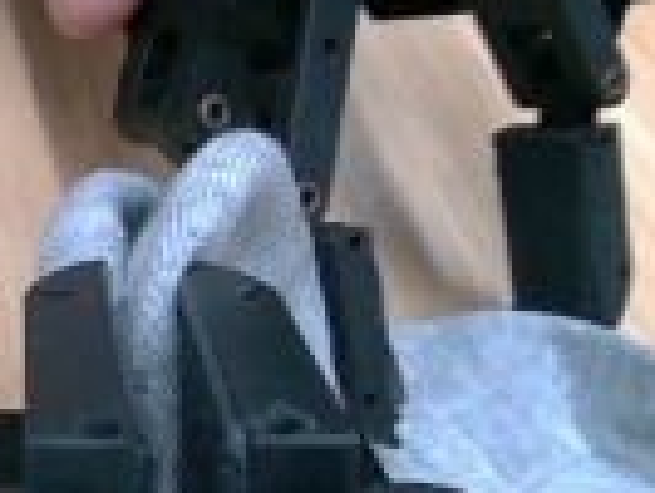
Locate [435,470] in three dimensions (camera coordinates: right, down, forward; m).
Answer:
(0.018, 0.039, 0.197)

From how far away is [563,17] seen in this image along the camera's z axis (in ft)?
0.667

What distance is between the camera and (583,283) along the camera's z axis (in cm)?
22.4

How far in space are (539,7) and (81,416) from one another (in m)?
0.152

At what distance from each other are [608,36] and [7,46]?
0.121 metres

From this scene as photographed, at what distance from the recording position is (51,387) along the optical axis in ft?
0.249

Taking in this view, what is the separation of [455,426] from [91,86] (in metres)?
0.106

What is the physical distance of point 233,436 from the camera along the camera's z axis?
7.3cm

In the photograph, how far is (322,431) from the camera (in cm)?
7.4

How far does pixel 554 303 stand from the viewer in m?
0.230

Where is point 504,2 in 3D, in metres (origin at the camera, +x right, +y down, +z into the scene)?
(0.030, -0.044, 0.208)

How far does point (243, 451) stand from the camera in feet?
0.237

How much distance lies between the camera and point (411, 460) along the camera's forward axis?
0.645 feet

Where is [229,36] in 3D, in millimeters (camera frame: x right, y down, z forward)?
(-15, -31, 162)

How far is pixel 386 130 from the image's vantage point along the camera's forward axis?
265 mm
